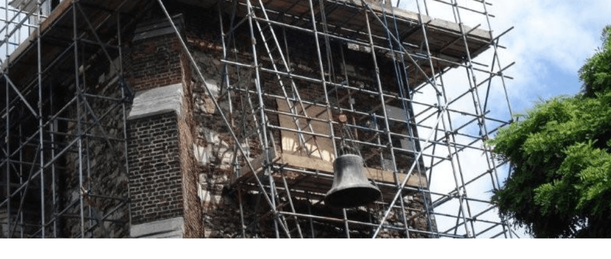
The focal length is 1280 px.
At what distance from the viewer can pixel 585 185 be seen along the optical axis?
15633 millimetres

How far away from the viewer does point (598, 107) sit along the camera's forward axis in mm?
16562

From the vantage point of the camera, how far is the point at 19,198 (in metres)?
24.2

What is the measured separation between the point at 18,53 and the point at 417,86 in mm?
7773

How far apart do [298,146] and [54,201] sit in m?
4.49

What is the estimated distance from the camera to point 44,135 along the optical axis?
2394 centimetres

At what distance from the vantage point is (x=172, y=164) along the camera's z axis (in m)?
20.3

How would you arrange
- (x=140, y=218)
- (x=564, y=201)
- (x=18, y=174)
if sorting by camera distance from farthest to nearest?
(x=18, y=174), (x=140, y=218), (x=564, y=201)

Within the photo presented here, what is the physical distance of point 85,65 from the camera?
76.0 ft

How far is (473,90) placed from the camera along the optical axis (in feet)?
80.0

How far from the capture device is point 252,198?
21.1 m

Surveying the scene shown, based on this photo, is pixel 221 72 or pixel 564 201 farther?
pixel 221 72

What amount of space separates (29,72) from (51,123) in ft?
4.75

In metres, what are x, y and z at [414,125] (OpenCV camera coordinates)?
(2.06, -0.07, 24.30)

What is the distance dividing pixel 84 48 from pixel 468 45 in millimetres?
7549

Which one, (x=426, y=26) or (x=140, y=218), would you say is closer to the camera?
(x=140, y=218)

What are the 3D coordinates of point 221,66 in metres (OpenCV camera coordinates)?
(-1.45, -1.09, 22.31)

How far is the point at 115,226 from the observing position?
68.5 feet

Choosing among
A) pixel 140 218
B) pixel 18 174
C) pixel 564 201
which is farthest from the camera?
pixel 18 174

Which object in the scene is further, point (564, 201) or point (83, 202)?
point (83, 202)

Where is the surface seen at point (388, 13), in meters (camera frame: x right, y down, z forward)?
(1.53, -2.15, 23.84)

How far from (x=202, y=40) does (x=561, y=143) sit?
26.2 feet

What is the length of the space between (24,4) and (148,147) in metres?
6.87
